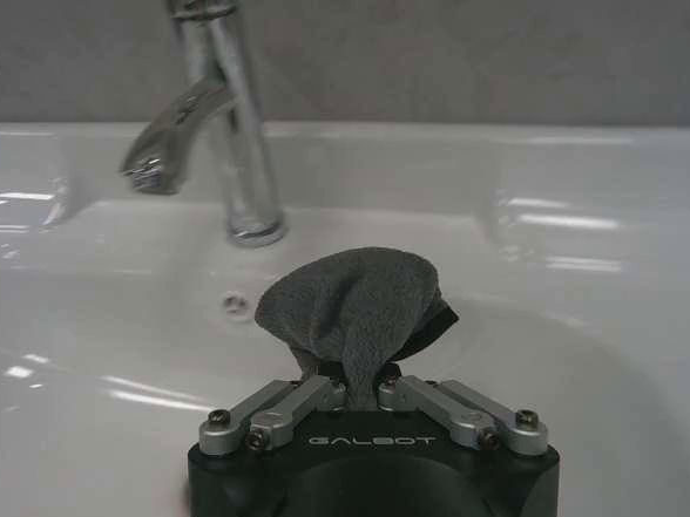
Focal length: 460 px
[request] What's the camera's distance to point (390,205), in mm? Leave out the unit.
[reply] 367
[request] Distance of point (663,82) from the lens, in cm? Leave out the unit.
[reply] 31.9
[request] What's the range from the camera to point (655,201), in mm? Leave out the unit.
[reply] 329
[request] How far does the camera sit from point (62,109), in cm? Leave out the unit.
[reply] 40.6
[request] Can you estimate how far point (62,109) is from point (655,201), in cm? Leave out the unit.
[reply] 49.0
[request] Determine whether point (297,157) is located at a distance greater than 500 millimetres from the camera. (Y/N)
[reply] N.
